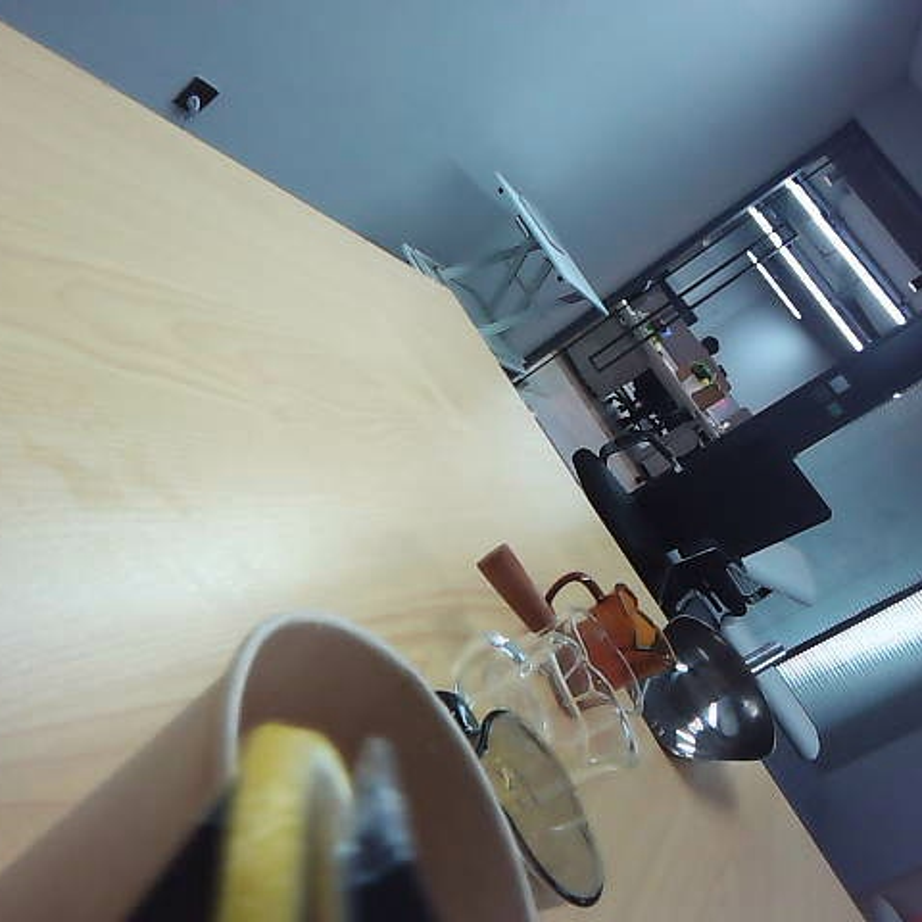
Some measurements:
Suppose a cable pulls the lemon slice near [287, 824] and the paper cup near [308, 671] toward the lens at the same speed. Does the paper cup near [308, 671] arrive first? -> no
If you counted objects on each side of the photo's vertical midline, which side's count, right or left, would leave out the paper cup near [308, 671]? -> right
If a function returns true when its first argument is nearer the camera, does `check(the paper cup near [308, 671], the lemon slice near [287, 824])` return true? -> no
